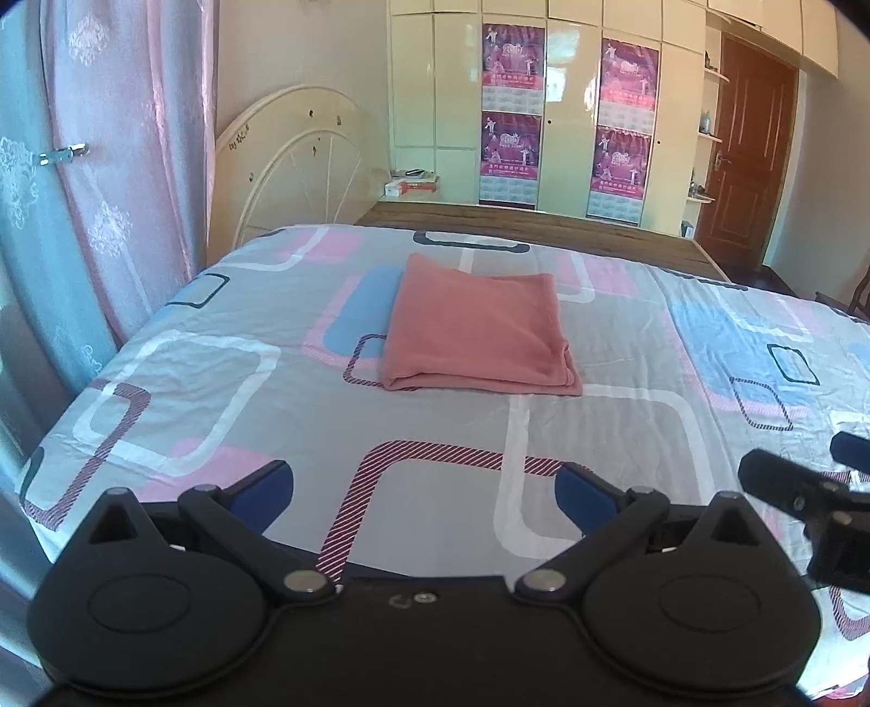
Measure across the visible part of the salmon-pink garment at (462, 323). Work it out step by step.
Physical size ≈ 23.7 cm
Edge pixels: (390, 321), (560, 327)
Size in pixels = √((560 - 390)² + (327 - 321)²) = 170 px
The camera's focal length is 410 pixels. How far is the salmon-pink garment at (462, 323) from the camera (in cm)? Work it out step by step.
Depth = focal length · physical size / size in pixels = 410 · 23.7 / 170 = 57.2 cm
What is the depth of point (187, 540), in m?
0.081
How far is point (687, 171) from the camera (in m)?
2.179
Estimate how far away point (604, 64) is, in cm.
187.6
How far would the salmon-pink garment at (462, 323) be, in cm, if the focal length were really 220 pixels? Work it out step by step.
Depth = focal length · physical size / size in pixels = 220 · 23.7 / 170 = 30.7 cm
